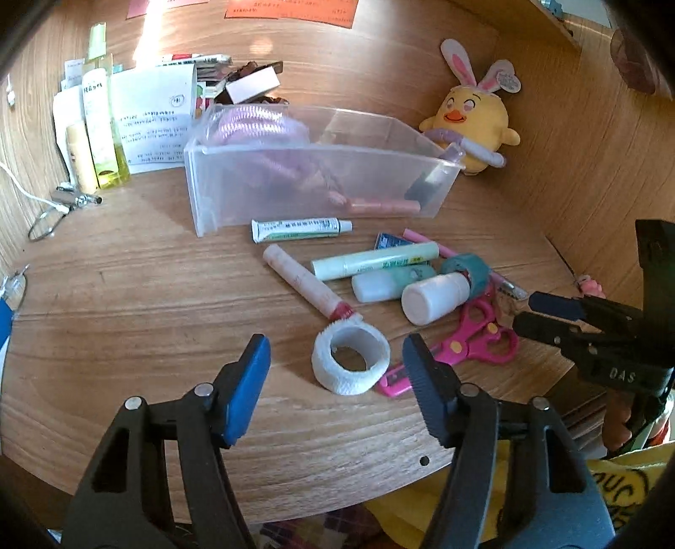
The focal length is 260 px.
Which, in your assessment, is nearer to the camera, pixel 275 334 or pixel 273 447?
pixel 273 447

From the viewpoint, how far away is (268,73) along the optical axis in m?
0.273

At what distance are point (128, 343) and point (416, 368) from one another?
0.547ft

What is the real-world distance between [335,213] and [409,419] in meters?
0.181

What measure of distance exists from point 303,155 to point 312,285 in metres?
0.096

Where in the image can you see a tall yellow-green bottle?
(103,126)

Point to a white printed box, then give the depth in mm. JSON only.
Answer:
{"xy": [154, 120], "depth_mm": 209}

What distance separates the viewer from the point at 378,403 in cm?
13.3

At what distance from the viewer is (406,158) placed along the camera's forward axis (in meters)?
0.204

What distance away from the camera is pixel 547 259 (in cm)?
29.3

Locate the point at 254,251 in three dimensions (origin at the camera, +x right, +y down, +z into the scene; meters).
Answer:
(-0.065, -0.018, 0.196)

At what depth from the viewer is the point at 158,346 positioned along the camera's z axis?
127 millimetres

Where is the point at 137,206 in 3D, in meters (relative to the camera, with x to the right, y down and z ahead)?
(-0.211, -0.072, 0.206)

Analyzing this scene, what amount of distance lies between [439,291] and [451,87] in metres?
0.495

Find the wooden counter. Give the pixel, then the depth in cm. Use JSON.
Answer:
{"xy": [126, 320], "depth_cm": 13.0}

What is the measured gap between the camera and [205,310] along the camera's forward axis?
15.2 centimetres

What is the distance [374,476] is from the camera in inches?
4.09

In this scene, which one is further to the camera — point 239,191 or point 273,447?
point 239,191

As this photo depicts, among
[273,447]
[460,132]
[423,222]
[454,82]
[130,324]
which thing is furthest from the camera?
[454,82]

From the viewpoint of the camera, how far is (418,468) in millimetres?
108
